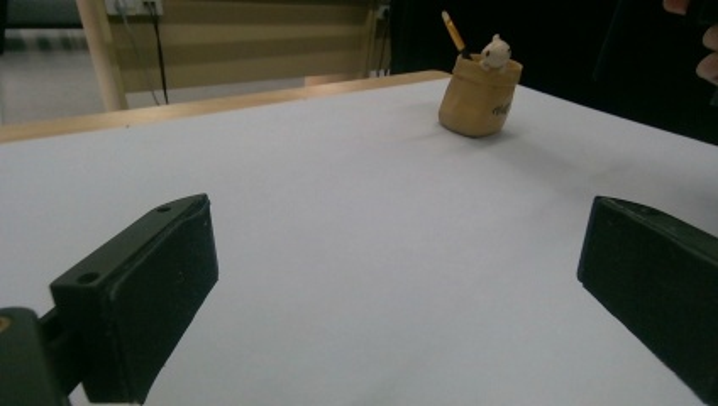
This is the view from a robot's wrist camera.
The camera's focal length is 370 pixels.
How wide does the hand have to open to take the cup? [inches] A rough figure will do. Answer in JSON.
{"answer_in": 3}
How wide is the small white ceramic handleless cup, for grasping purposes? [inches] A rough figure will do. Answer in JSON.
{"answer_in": null}
